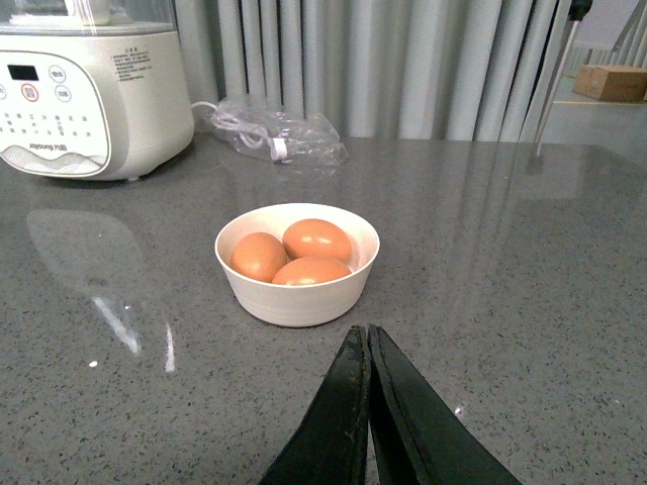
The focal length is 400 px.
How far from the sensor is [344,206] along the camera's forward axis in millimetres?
458

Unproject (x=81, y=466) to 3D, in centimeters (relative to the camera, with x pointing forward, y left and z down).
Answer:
(19.6, 12.0, 10.8)

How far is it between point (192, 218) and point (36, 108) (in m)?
0.206

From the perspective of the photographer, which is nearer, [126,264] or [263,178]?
[126,264]

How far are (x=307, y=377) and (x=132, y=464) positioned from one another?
0.332ft

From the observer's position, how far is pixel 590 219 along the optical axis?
43.5cm

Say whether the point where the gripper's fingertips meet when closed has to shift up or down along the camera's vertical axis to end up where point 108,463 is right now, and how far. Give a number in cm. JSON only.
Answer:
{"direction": "down", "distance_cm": 8.5}

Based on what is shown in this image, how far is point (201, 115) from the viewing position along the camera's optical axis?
0.680 meters

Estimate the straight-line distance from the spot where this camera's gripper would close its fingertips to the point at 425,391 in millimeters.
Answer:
28

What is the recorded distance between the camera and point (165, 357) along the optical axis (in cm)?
25.7

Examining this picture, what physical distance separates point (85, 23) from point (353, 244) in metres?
0.371

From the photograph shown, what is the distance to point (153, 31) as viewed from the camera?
46.4cm

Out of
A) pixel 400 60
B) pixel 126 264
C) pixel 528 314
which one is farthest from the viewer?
pixel 400 60

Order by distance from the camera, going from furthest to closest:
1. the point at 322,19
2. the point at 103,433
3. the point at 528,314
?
the point at 322,19 > the point at 528,314 > the point at 103,433

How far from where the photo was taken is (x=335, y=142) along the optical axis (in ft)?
1.911

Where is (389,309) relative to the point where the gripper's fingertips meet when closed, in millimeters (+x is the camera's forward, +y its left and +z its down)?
(200, -41, 24)

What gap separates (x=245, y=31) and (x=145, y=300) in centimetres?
49.1

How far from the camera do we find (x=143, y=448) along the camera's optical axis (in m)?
0.204

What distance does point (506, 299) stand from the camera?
312 millimetres

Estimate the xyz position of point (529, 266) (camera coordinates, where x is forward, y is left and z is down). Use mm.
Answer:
(354, -181, 17)

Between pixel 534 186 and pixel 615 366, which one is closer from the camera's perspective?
pixel 615 366

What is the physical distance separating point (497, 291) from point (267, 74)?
516mm

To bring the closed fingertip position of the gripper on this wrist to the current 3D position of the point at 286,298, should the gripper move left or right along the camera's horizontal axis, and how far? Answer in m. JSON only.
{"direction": "left", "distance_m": 0.031}

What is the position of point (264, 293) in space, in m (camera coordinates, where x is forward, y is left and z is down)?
(0.253, 0.038, 0.029)

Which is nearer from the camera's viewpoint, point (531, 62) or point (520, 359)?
point (520, 359)

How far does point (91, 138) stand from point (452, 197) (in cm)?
41.7

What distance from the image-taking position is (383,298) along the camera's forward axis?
31.2 cm
